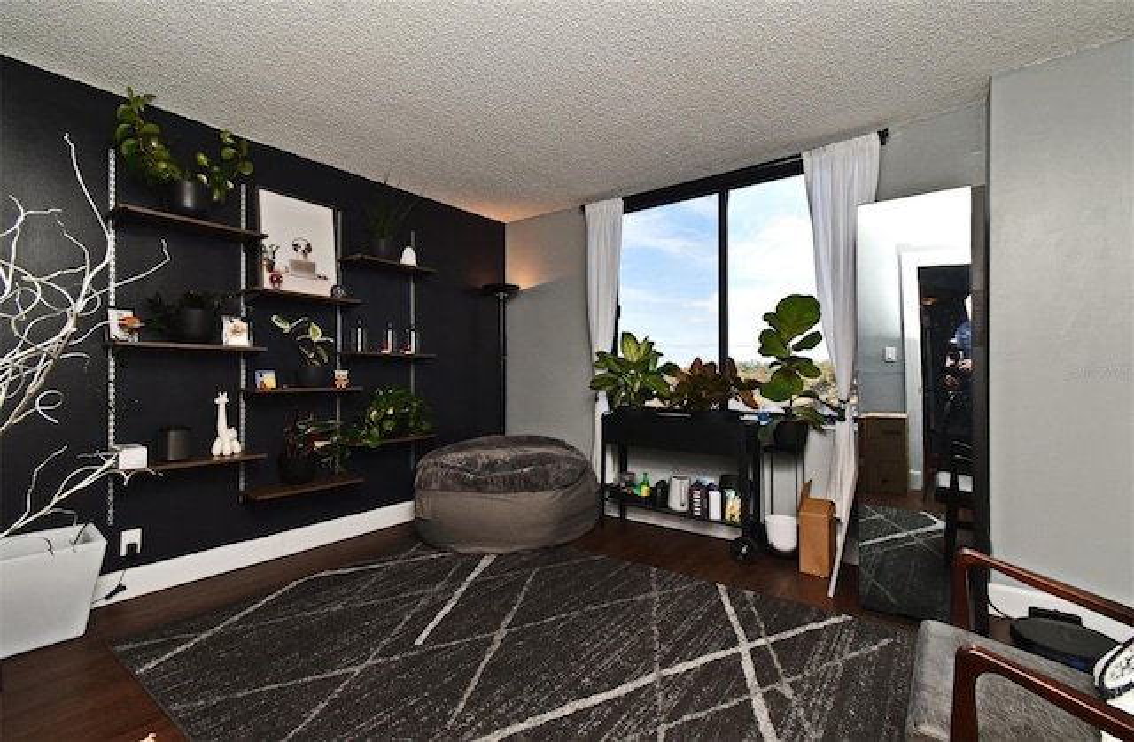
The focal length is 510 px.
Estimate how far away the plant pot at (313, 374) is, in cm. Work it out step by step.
Endpoints: (296, 375), (332, 375)
Physical span: about 22.3 cm
Span in pixels = 332 - 296 = 36 px
Distance from the camera = focal length * physical span / span in pixels = 510 * 22.3 / 36 = 315.9 cm
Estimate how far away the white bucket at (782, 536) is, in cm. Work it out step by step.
Endpoints: (781, 514), (781, 553)
Physical span: about 23.7 cm
Span in pixels = 553 - 514 = 39 px
Distance from the camera = focal length * physical span / span in pixels = 510 * 23.7 / 39 = 309.9 cm
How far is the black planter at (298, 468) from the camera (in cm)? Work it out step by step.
Endpoints: (279, 468), (317, 468)
Physical span: about 23.1 cm
Span in pixels = 317 - 279 = 38 px
Distance from the camera = focal length * physical span / span in pixels = 510 * 23.1 / 38 = 310.0 cm
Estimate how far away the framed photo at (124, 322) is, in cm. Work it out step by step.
Endpoints: (124, 309), (124, 341)
Physical span: about 15.9 cm
Span in pixels = 341 - 309 = 32 px
Distance from the camera = focal length * physical span / span in pixels = 510 * 15.9 / 32 = 253.4 cm
